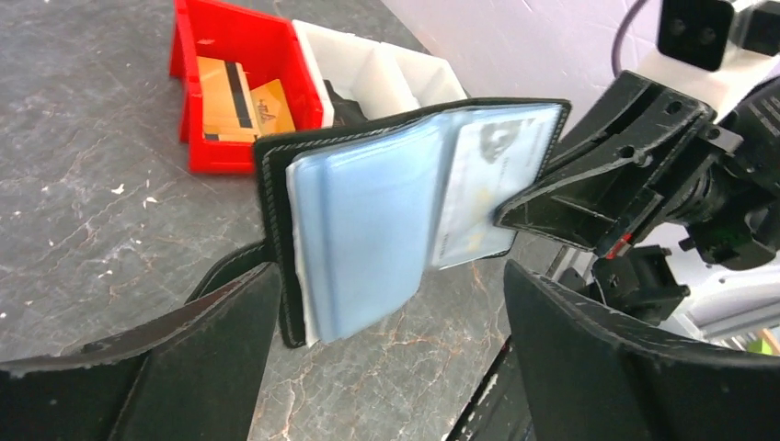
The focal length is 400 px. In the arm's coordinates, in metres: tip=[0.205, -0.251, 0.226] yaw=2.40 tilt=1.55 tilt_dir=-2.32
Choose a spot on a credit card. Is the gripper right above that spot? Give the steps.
Credit card: at (483, 188)
Going straight down, the gripper lands at: (354, 307)
Offset right in the picture ≈ 0.049 m
Offset up in the picture ≈ 0.058 m
Picture right, in the arm's axes = (cos(yaw), sin(yaw)) = (cos(2.40), sin(2.40)) = (-0.737, 0.675)
Picture up, in the arm's axes = (-sin(yaw), cos(yaw)) = (-0.675, -0.737)
Move = offset right × picture right + offset up × picture up = 0.049 × (-0.737, 0.675) + 0.058 × (-0.675, -0.737) = (-0.075, -0.010) m
New position = tip + move = (0.205, -0.251) + (-0.075, -0.010) = (0.130, -0.261) m
Distance to move = √((-0.075)² + (-0.010)²) = 0.076 m
Lined up (within 0.02 m)? 0.076 ≥ 0.02, so no
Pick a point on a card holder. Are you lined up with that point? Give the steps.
Card holder: at (272, 211)
Going straight down, the gripper lands at: (354, 307)
Offset right in the picture ≈ -0.046 m
Offset up in the picture ≈ 0.009 m
Picture right, in the arm's axes = (cos(yaw), sin(yaw)) = (cos(2.40), sin(2.40)) = (-0.737, 0.675)
Picture up, in the arm's axes = (-sin(yaw), cos(yaw)) = (-0.675, -0.737)
Move = offset right × picture right + offset up × picture up = -0.046 × (-0.737, 0.675) + 0.009 × (-0.675, -0.737) = (0.028, -0.038) m
New position = tip + move = (0.205, -0.251) + (0.028, -0.038) = (0.233, -0.289) m
Distance to move = √(0.028² + (-0.038)²) = 0.047 m
Lined up (within 0.02 m)? 0.047 ≥ 0.02, so no
